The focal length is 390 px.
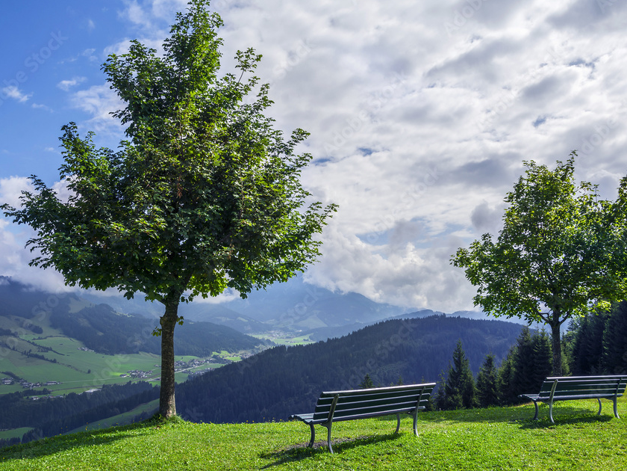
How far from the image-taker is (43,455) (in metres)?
10.8

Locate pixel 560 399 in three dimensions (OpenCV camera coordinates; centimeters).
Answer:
(789, 522, 1257)

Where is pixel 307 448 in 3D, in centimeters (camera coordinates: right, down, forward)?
(-14, 510, 950)

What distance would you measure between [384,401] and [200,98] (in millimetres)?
14107

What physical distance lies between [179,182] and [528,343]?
2549 inches

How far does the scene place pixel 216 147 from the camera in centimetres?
1529

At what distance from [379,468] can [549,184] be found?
22111 millimetres

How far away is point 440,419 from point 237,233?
446 inches

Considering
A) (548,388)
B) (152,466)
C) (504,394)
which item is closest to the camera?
(152,466)

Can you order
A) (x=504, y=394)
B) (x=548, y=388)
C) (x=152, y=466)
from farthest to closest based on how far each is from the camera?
(x=504, y=394) > (x=548, y=388) > (x=152, y=466)

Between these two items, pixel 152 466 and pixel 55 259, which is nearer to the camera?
pixel 152 466

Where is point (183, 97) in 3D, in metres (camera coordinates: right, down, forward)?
(-5.69, -6.05, 17.21)

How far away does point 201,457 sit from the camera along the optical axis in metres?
9.75

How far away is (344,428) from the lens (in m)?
13.1

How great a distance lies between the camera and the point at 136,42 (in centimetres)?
1759

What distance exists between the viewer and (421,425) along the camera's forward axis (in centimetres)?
1455

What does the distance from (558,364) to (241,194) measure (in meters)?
20.2

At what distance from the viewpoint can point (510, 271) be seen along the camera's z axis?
925 inches

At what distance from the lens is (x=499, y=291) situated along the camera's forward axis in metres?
23.7

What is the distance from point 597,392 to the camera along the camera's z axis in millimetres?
12824

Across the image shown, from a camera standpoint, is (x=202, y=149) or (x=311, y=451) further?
(x=202, y=149)

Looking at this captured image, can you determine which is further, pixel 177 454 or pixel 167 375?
pixel 167 375

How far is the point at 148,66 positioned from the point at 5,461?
49.7 feet
